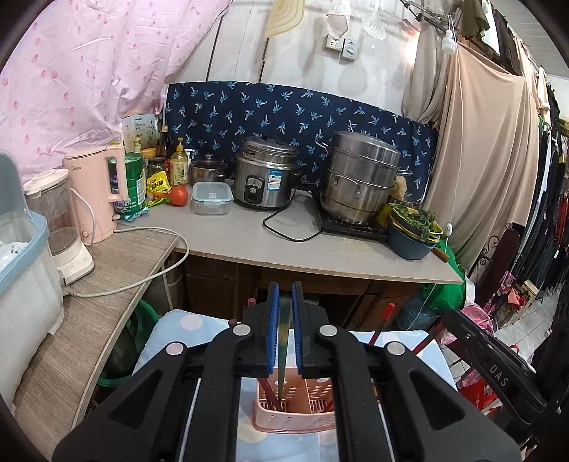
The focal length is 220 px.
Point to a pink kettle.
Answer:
(97, 192)

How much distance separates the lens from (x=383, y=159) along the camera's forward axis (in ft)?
2.177

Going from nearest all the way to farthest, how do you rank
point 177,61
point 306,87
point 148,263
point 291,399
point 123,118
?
1. point 291,399
2. point 148,263
3. point 123,118
4. point 177,61
5. point 306,87

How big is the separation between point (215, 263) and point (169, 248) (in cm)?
24.1

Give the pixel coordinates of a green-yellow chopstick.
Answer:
(283, 341)

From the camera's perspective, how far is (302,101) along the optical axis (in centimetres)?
88.7

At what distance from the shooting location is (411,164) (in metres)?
0.953

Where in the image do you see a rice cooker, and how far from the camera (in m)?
[265,174], 0.770 m

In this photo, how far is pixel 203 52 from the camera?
0.813 metres

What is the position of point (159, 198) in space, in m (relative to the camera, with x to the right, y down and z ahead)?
(-0.475, -0.120, 0.725)

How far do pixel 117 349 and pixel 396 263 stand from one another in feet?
3.029

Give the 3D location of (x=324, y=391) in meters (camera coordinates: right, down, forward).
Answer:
(0.061, 0.252, 0.269)

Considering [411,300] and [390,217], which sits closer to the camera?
[390,217]

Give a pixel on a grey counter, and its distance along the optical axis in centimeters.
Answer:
(285,245), 66.7 centimeters

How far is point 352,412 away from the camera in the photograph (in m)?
0.039

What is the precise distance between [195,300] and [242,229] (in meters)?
0.387

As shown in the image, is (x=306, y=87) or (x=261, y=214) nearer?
(x=261, y=214)

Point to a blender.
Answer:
(60, 227)

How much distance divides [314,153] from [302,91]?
0.315 m

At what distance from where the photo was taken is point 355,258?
680mm

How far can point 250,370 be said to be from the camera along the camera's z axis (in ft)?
0.210

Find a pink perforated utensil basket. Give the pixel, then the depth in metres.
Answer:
(295,416), 0.171 metres

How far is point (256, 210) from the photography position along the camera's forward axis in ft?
2.780
